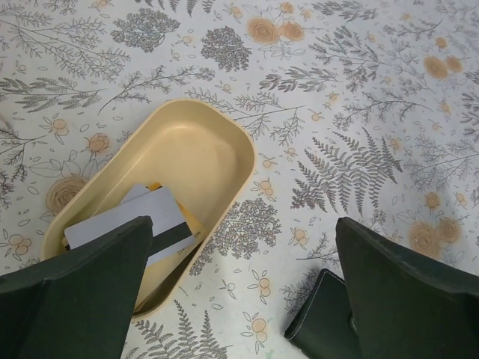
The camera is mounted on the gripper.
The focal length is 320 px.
the beige dish @ 187,151 sideways correction ... Left by 58 mm.
the card holder @ 319,332 range from camera ... 278 mm.
L/R of the card holder @ 319,332 w.r.t. gripper ... Right.
fingertip plane to the beige dish @ 187,151 ... 142 mm.
